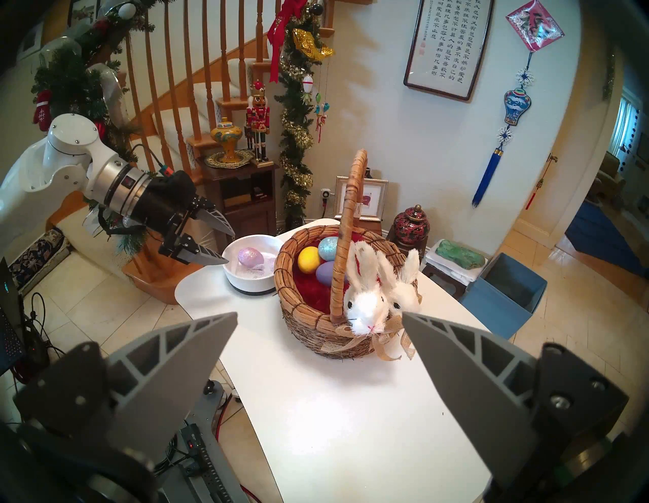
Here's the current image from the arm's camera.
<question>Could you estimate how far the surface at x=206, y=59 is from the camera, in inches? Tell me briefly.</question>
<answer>In this image, the depth of the surface at x=206, y=59 is roughly 42 in.</answer>
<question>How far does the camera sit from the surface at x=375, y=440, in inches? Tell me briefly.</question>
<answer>From the viewpoint of this photo, the surface at x=375, y=440 is 12 in away.</answer>
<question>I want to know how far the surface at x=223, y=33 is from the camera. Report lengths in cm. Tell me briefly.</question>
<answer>The estimated depth of the surface at x=223, y=33 from the camera is 103 cm.</answer>
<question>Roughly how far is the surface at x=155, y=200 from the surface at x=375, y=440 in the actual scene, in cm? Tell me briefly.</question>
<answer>The surface at x=375, y=440 lies at a distance from the surface at x=155, y=200 of about 46 cm.</answer>
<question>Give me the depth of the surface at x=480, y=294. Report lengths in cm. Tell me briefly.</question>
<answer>The surface at x=480, y=294 is at a depth of 125 cm.</answer>
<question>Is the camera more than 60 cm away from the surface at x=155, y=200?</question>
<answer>nope</answer>
